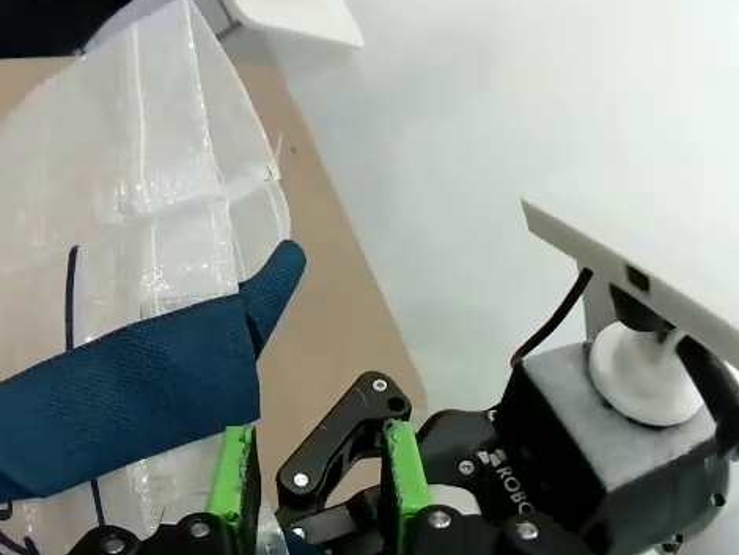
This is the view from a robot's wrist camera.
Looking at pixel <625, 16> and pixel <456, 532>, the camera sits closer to pixel <456, 532>.
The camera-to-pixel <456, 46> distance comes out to 122 cm.
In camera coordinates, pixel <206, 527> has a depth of 10 cm.
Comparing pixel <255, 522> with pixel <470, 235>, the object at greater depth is pixel <470, 235>.
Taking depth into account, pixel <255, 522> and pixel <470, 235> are 122 cm apart.
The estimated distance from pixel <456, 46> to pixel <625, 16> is 39 cm.
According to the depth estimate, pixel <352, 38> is 125 cm from the camera.
